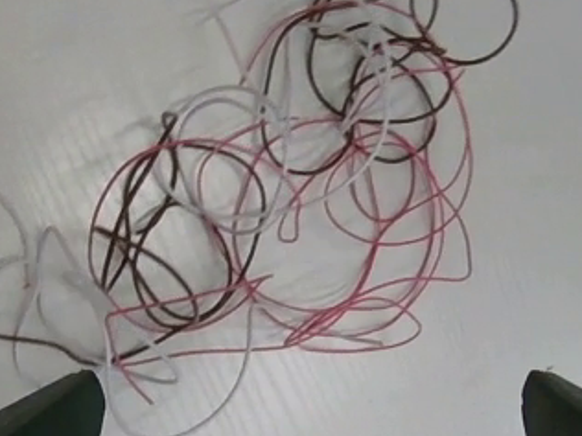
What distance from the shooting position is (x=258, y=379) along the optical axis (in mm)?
305

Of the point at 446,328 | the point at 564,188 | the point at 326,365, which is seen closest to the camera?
the point at 326,365

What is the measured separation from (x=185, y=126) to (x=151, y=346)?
0.294 ft

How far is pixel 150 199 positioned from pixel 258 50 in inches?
3.00

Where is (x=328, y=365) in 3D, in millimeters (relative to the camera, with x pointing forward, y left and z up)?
(319, -15, -67)

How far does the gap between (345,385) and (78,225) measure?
0.137 m

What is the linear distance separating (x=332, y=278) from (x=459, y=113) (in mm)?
101

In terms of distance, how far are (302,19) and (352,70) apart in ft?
0.100

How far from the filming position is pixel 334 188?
0.318 metres

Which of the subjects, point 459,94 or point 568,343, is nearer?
point 459,94

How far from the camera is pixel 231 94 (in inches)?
11.81

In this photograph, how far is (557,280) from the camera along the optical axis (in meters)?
0.371

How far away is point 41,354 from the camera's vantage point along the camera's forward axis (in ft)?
0.889

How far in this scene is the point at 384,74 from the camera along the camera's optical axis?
32.7 cm

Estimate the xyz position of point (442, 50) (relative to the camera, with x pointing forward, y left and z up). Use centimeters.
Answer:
(33.8, -6.8, 7.6)

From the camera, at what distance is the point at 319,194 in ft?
1.035

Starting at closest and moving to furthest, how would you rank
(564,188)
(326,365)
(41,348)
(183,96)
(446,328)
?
(41,348) < (183,96) < (326,365) < (446,328) < (564,188)

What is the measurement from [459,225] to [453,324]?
0.048 m

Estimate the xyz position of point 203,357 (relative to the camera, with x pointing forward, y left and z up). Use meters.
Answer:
(0.295, 0.038, -0.059)

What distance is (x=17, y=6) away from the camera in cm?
26.9

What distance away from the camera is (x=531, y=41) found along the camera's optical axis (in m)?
0.362

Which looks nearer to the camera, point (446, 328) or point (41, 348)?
point (41, 348)

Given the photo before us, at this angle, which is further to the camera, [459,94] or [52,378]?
[459,94]
